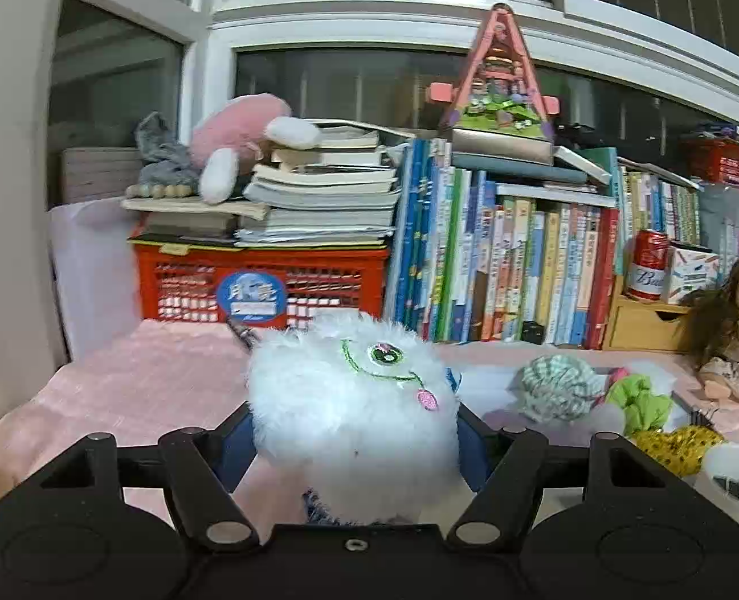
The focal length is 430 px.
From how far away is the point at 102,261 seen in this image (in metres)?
0.510

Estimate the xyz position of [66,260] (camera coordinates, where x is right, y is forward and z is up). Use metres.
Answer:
(-0.383, 0.440, 0.052)

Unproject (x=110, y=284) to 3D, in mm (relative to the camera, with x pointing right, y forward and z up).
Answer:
(-369, 530, 23)

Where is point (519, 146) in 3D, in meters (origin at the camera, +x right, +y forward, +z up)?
(0.230, 0.594, 0.235)

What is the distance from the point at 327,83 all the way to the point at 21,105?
2.092 feet

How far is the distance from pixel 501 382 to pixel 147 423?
0.389 meters

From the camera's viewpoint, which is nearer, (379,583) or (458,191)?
(379,583)

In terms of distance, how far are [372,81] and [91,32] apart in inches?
22.19

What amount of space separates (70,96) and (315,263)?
42.1cm

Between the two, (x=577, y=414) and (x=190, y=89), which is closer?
(x=577, y=414)

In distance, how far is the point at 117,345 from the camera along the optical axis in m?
0.520

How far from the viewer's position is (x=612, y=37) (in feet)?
2.028

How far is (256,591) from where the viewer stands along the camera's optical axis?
0.046m

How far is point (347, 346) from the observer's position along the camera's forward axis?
15.8 centimetres

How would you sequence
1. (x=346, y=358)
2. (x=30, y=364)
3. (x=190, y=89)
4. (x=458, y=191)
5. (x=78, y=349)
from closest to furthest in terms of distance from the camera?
(x=346, y=358) < (x=30, y=364) < (x=78, y=349) < (x=458, y=191) < (x=190, y=89)

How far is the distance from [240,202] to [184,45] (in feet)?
1.409

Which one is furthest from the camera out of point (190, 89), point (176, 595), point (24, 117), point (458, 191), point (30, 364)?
point (190, 89)

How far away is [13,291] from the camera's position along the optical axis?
335mm

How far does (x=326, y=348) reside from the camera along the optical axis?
0.156 metres

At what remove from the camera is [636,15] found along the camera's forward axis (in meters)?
0.583

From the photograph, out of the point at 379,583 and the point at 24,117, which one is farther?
the point at 24,117

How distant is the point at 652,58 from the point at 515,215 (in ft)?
1.742

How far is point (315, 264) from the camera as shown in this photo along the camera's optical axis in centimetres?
57.7
